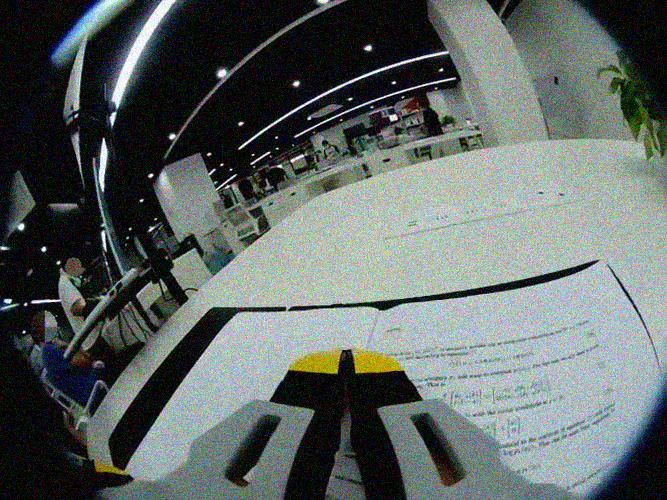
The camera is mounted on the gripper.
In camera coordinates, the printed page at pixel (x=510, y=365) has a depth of 0.072 m.
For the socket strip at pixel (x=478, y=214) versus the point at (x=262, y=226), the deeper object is the point at (x=262, y=226).
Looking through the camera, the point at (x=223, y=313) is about 0.277 m away.
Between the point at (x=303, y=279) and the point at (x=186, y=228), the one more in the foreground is the point at (x=303, y=279).
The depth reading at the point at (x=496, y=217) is 0.208 m.
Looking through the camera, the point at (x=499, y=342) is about 0.086 m away.
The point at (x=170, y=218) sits 3.681 m from the camera.
